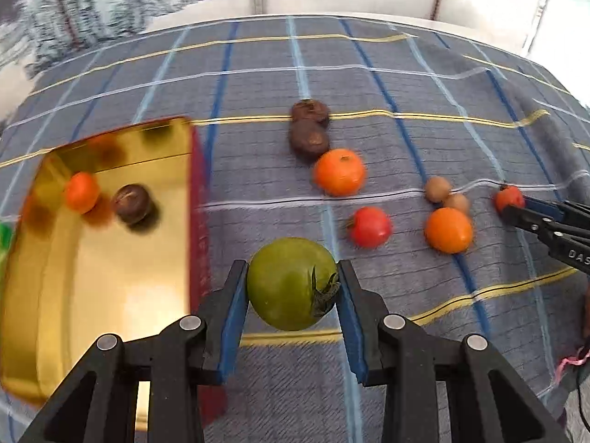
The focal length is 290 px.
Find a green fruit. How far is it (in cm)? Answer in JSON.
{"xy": [293, 279], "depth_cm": 9.6}
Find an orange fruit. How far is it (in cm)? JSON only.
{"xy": [447, 231], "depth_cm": 18.9}
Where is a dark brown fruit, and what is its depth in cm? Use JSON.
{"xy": [308, 140], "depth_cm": 24.3}
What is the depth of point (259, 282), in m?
0.101
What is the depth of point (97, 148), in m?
0.228
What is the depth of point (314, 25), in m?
0.459
